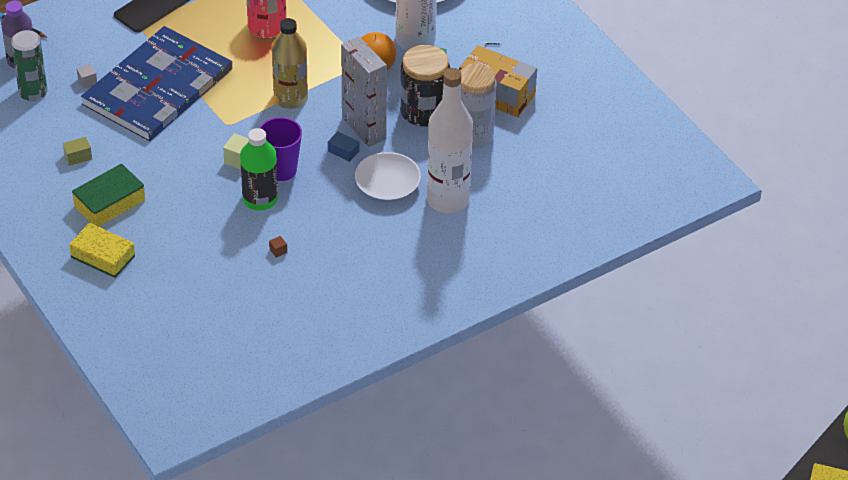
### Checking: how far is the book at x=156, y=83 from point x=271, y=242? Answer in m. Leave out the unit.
0.46

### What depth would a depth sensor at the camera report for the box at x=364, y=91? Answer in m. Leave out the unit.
4.22

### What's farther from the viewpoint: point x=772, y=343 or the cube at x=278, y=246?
point x=772, y=343

